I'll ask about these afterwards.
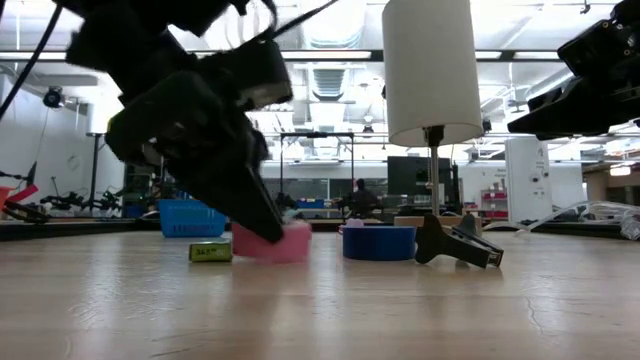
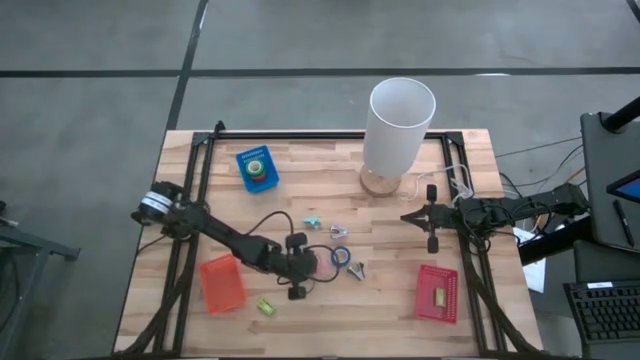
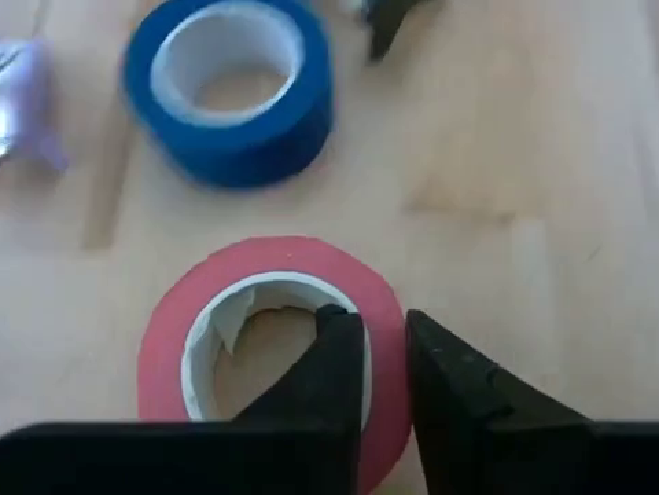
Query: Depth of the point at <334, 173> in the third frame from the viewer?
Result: 153 mm
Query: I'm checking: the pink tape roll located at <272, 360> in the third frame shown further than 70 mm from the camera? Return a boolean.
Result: true
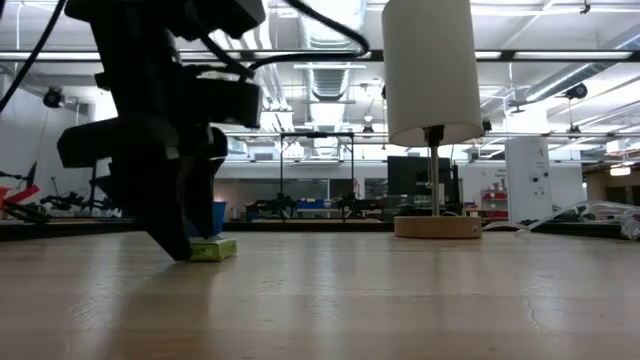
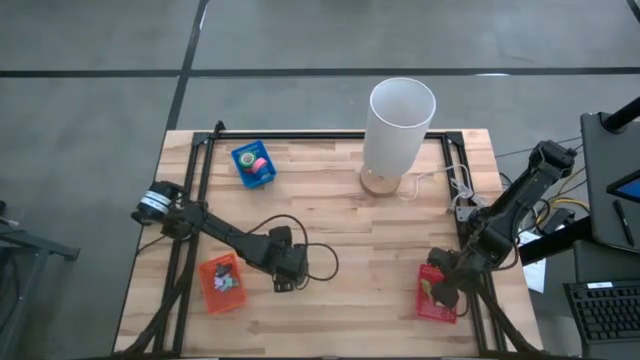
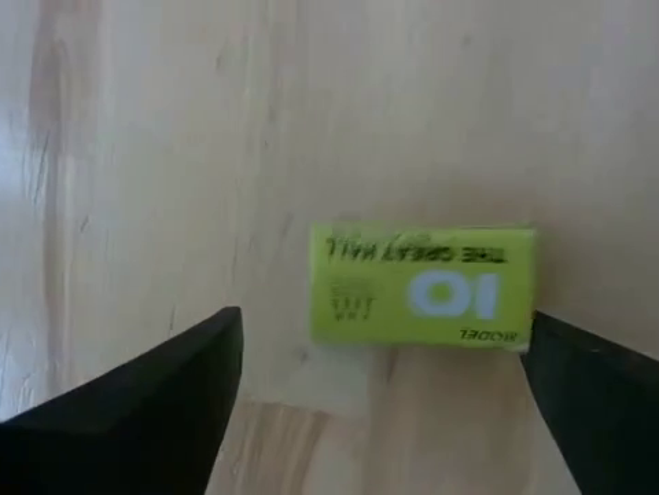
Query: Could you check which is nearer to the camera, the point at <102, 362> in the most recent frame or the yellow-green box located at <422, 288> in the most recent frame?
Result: the yellow-green box located at <422, 288> in the most recent frame
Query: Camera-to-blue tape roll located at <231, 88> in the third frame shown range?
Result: 162 mm
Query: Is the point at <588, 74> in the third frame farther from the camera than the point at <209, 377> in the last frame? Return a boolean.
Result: true
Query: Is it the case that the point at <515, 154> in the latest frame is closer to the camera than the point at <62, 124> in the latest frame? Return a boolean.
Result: true
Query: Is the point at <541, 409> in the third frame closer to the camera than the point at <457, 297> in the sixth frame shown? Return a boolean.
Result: true
